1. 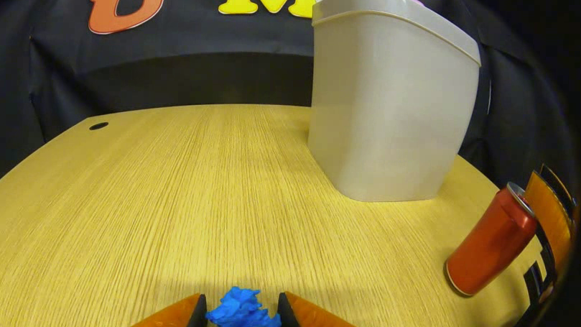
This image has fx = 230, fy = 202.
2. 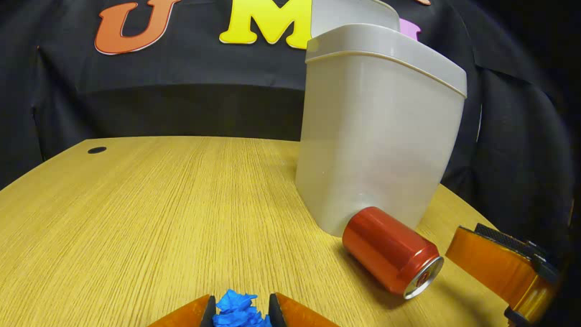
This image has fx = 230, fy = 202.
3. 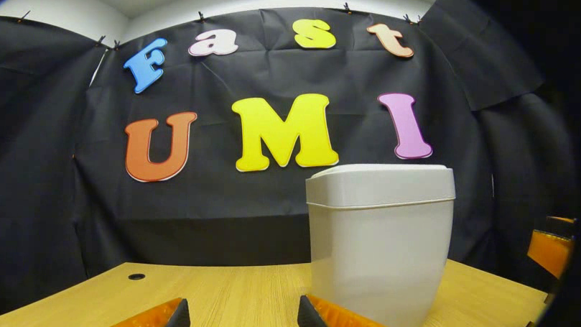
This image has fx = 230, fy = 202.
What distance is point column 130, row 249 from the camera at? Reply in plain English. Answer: 59 centimeters.
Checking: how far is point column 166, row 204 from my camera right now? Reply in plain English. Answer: About 64 centimeters from the camera.
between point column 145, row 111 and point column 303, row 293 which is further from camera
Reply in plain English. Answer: That would be point column 145, row 111.
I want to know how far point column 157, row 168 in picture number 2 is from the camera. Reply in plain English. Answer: I'd say 36 centimeters.
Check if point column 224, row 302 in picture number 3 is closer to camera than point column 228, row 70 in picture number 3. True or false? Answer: true
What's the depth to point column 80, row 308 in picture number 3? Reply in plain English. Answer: The depth is 21 centimeters.
